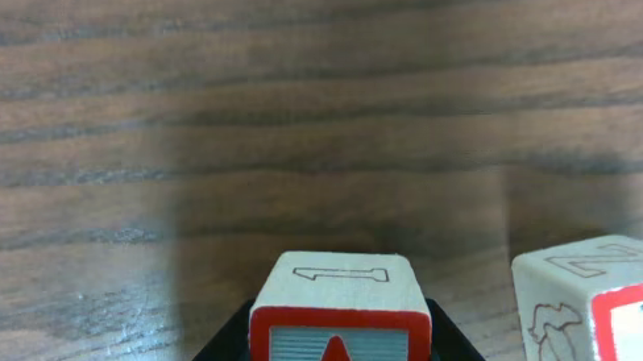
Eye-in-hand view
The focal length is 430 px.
Prompt: How far back from the lens is the spot at (519, 175) (inches)? Return JSON.
Response: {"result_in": 4.2}

Prompt: So how far away from us is the spot at (175, 45) in this picture (inches)? Return JSON.
Response: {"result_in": 4.0}

Prompt: Report the depth value at the spot at (294, 135). (in inches) Return JSON.
Response: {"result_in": 4.1}

Prompt: need distance the spot at (519, 175) to the spot at (473, 162)
(in inches) Return JSON.
Response: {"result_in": 0.5}

Prompt: How far off is the spot at (227, 45) from whoever took this picture (inches)? Return JSON.
Response: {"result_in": 4.0}

Prompt: Given 6 in, is the spot at (473, 162) nearer the camera than that? Return JSON.
Response: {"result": true}

